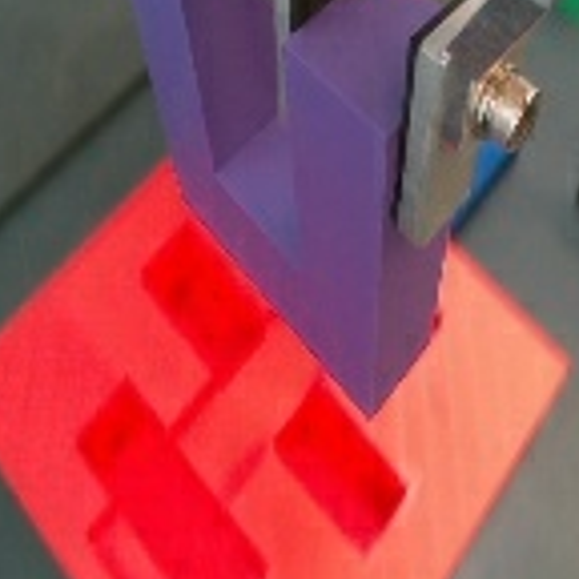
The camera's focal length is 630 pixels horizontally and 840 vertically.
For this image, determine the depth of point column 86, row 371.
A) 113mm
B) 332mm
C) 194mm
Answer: B
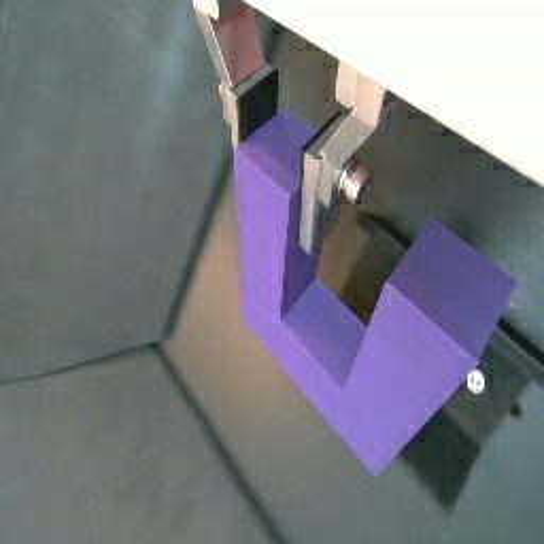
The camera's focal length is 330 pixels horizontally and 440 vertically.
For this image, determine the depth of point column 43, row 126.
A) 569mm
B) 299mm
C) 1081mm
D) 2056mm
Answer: B
